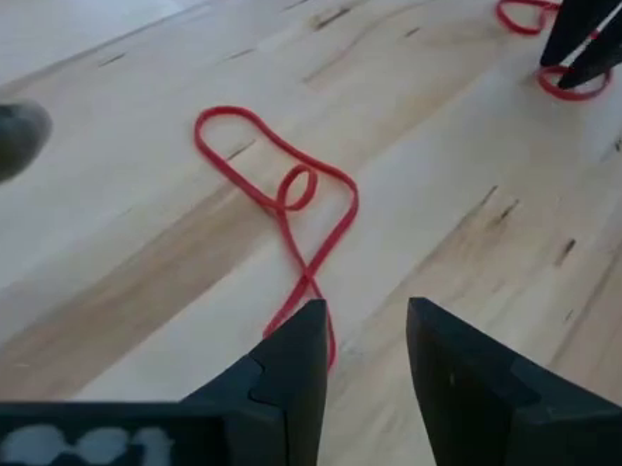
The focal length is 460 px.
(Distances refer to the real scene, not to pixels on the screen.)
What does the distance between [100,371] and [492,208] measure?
15.0 cm

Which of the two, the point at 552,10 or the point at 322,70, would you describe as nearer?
the point at 322,70

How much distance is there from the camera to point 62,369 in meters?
0.131

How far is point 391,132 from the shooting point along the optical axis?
0.651 ft

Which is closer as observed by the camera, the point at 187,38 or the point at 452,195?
the point at 452,195

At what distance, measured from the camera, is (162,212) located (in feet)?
0.540

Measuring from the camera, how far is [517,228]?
17.5 centimetres

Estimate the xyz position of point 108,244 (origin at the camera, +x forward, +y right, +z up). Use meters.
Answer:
(0.155, -0.068, -0.004)

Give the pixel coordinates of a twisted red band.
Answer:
(285, 207)

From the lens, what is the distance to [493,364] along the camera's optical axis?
0.232 ft

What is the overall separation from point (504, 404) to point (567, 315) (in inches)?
4.54

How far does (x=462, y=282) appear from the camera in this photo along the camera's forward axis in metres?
0.159

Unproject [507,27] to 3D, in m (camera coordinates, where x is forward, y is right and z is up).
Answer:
(0.255, 0.112, 0.117)

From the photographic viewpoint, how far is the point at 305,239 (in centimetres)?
16.3

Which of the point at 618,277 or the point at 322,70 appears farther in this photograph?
the point at 322,70

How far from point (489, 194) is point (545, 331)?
0.196ft

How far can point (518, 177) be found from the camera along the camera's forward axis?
190mm

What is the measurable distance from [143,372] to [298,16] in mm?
193
